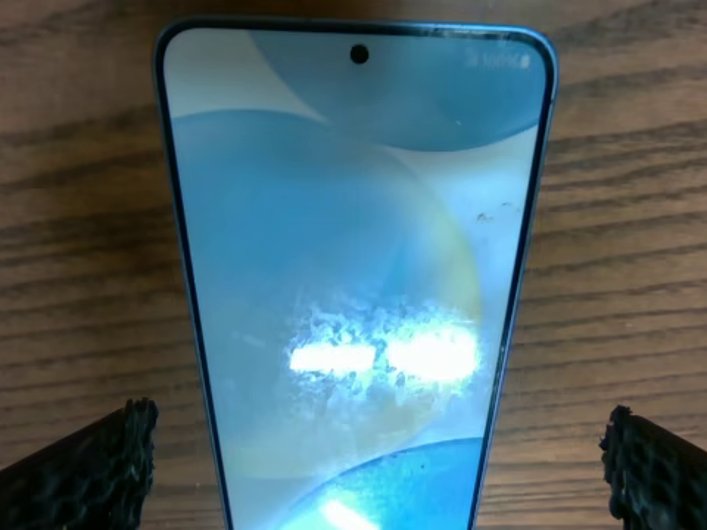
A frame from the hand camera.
| the phone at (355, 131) offset above or below gripper aim (wrist camera) | Up by 5.5 cm |
| the phone lateral offset from the jaws | Left by 0.5 cm |
| forward reach from the gripper tips to the phone | 2.1 cm |
